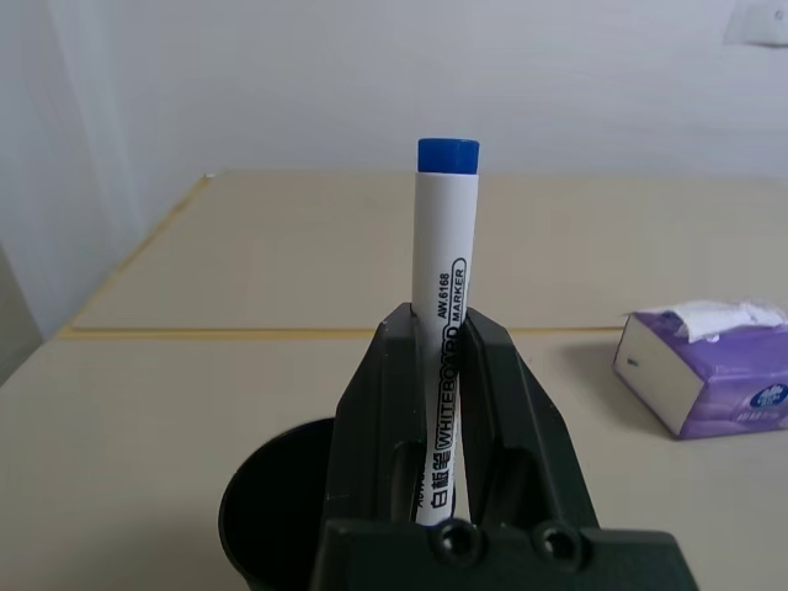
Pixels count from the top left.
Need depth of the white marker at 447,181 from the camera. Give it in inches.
That's 4.2 in.

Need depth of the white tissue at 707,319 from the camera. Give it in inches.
That's 14.3 in.

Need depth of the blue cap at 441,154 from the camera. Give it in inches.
That's 4.1 in.

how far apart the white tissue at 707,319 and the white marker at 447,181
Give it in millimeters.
I'd say 344 mm.

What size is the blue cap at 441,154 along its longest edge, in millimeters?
It's about 13 mm long.

